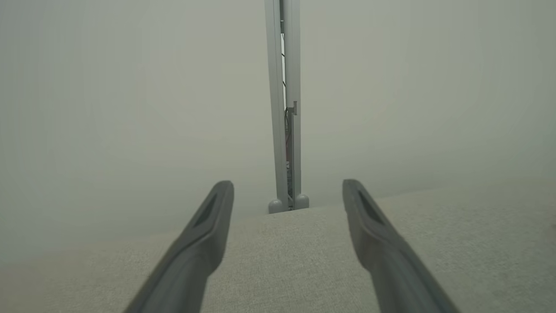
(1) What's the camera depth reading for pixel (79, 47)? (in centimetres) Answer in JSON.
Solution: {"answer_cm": 56.0}
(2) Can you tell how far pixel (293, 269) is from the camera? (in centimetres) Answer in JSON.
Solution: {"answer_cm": 31.5}
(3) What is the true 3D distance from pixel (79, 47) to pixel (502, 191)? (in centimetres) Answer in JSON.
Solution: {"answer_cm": 86.3}
